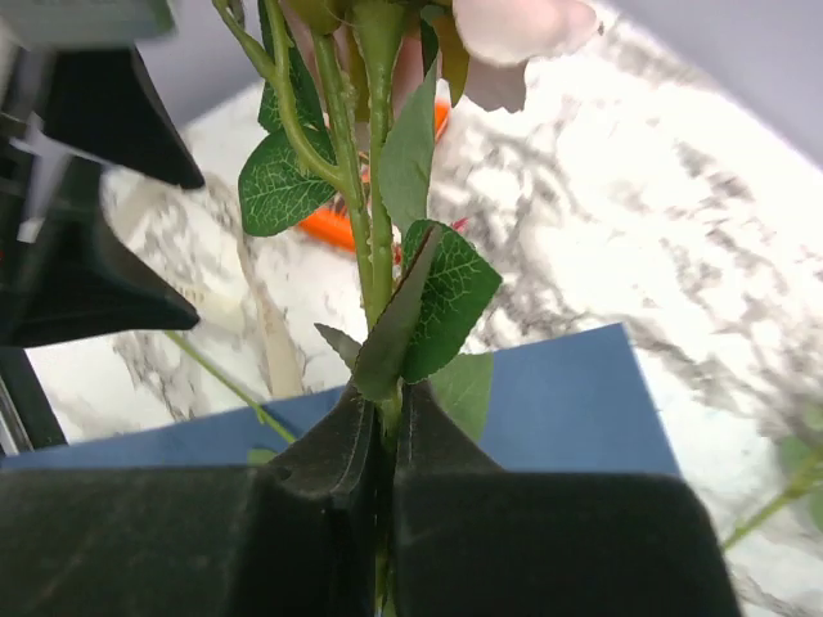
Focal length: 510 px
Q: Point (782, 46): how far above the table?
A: 0.066 m
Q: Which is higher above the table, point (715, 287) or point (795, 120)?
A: point (795, 120)
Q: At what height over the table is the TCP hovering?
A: 0.283 m
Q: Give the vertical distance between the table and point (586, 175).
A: 0.000 m
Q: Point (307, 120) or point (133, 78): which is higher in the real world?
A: point (307, 120)
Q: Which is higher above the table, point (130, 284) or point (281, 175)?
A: point (281, 175)
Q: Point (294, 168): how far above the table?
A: 0.322 m
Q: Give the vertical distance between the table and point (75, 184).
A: 0.311 m
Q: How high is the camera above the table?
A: 0.430 m
